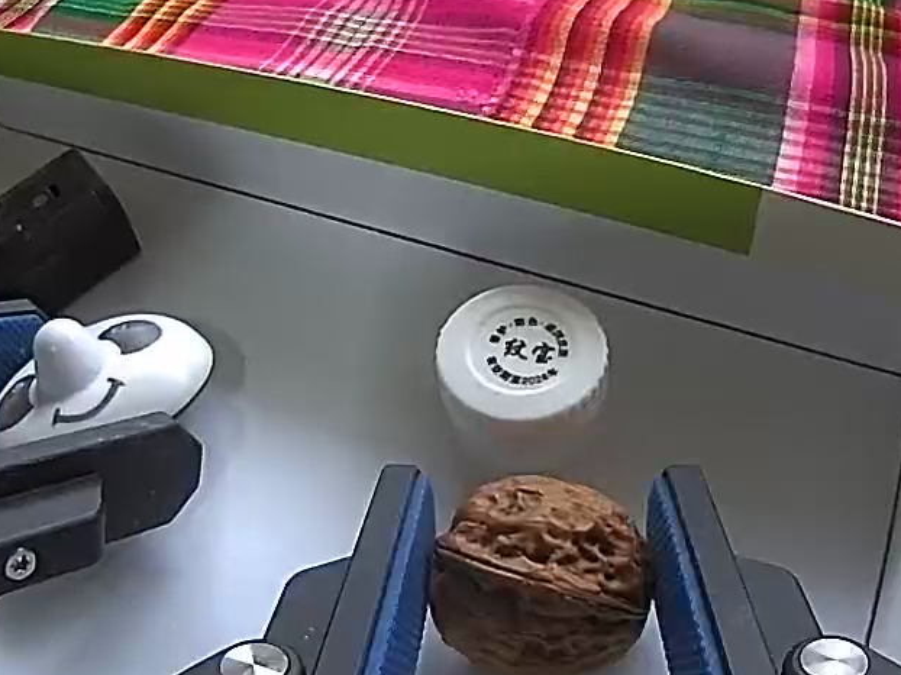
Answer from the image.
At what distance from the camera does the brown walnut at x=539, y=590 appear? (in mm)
106 mm

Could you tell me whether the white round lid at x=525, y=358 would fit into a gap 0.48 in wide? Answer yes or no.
no

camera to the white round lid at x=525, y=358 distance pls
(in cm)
13.6 cm

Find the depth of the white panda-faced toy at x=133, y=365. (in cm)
13.4 cm

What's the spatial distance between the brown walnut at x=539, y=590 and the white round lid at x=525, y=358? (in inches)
1.6 in

